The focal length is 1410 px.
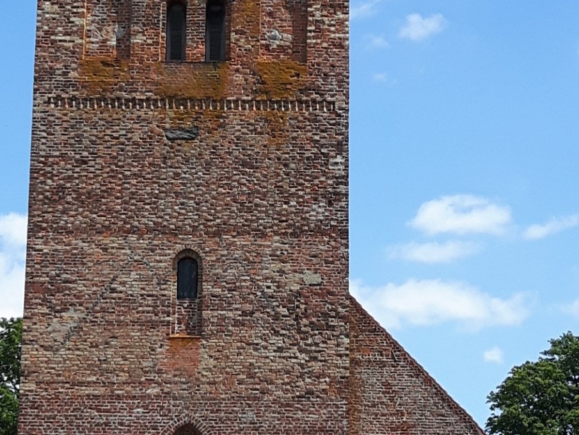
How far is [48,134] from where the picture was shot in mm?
20418

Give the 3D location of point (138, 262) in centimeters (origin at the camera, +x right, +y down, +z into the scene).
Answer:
(-216, 65, 2004)

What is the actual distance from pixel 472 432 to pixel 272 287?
403cm

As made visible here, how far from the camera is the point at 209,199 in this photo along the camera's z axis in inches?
802

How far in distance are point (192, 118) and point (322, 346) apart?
12.6 ft

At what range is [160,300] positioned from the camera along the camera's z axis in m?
20.0

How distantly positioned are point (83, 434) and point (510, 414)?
96.1 ft

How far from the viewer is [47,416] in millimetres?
19407

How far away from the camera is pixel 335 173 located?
20616 millimetres

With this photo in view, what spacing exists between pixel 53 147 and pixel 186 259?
2.54 meters

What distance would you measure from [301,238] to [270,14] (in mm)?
3539

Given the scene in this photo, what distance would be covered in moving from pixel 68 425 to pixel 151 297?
213 cm

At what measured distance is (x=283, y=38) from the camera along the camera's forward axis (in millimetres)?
21198

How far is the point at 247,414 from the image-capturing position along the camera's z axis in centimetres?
1968

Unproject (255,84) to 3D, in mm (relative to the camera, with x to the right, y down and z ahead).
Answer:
(-503, -1972, 20870)

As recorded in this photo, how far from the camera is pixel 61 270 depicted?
785 inches

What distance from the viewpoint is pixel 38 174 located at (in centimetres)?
2027

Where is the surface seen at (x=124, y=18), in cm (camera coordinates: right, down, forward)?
(-249, -299, 2114)
